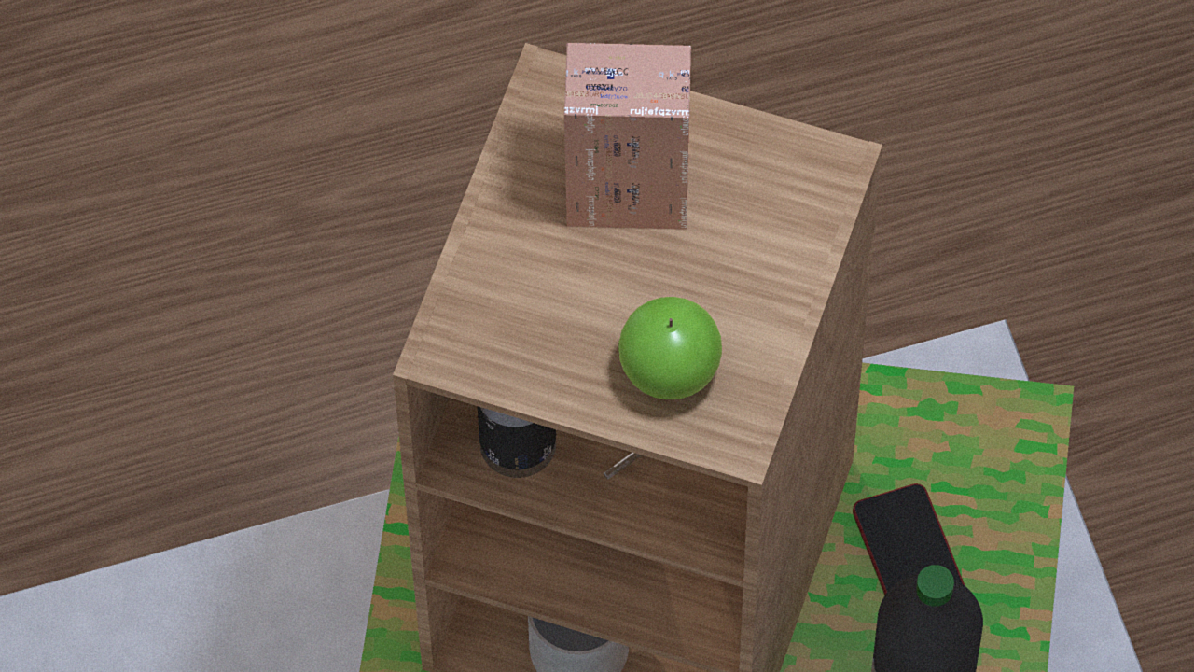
- Between the bottle seen at (928,625) and the surface at (301,375), which is further from where the shot was taken?
= surface at (301,375)
- Between the box seen at (627,135) and the surface at (18,291), which is further from where the shot was taken?
= surface at (18,291)
- Estimate the real-world distance between the bottle seen at (928,625) and the box seen at (627,135). (Unit: m) Just the number.
= 0.55
- Straight-line distance, the surface at (18,291) to the surface at (746,199), in m? Just the number.
= 1.74
- Tell me the distance from the camera to the surface at (591,235). (Unit: m) Just the number.
= 3.69
- What distance separates the surface at (746,199) from the camera, in m? Just the number.
= 3.71
- What's the camera depth reading for the surface at (506,649), in m? Just the number.
= 4.14
